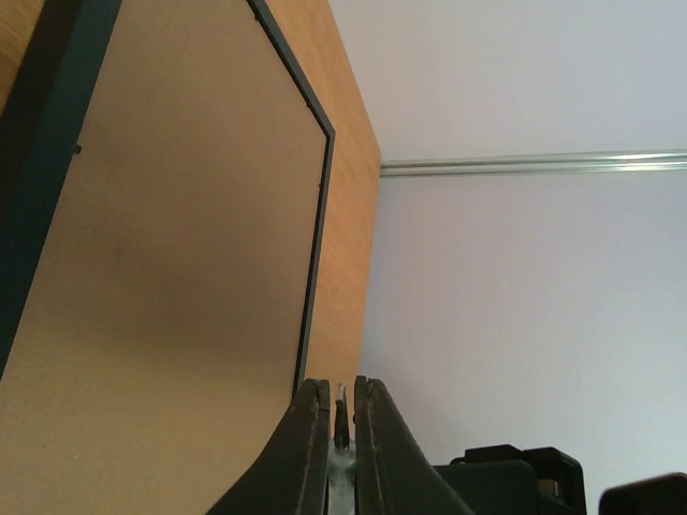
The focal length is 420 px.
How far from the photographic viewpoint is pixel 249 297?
355 mm

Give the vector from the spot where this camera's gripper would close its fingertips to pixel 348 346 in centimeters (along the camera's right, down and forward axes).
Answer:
(1.3, 11.9, 60.5)

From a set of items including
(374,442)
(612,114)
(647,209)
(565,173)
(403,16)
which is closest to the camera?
(374,442)

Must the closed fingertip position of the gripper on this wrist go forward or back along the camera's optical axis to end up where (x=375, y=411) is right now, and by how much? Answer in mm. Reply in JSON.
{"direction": "back", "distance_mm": 21}

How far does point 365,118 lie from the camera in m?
0.779

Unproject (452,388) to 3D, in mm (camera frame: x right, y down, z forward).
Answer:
(200, 240, 747)

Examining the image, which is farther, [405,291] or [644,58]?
[405,291]

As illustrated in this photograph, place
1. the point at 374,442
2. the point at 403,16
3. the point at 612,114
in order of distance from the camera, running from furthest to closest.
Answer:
the point at 612,114 → the point at 403,16 → the point at 374,442

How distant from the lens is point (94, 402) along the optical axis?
215mm

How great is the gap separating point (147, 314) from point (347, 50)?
1.827 ft

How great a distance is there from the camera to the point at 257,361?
369 millimetres

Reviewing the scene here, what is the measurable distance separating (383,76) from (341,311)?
0.395 meters

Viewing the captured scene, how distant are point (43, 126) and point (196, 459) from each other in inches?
9.17

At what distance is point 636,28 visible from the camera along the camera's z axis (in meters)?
0.549

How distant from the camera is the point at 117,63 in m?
0.220

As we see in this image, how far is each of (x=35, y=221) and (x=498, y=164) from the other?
83.9 centimetres

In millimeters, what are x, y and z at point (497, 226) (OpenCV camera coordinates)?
(312, -55, 832)

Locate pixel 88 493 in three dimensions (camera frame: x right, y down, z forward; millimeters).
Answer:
(-129, 122, 213)

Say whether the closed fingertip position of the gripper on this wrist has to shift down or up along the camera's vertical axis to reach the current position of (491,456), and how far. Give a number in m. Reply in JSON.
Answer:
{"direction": "down", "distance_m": 0.056}

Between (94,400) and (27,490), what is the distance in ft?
0.143

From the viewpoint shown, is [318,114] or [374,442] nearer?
[374,442]

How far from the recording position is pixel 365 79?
711mm

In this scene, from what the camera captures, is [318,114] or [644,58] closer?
[318,114]

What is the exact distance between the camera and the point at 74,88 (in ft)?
0.629

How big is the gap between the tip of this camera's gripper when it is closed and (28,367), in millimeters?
161

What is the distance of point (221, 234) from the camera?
316 millimetres

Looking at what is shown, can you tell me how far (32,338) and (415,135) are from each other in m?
0.762
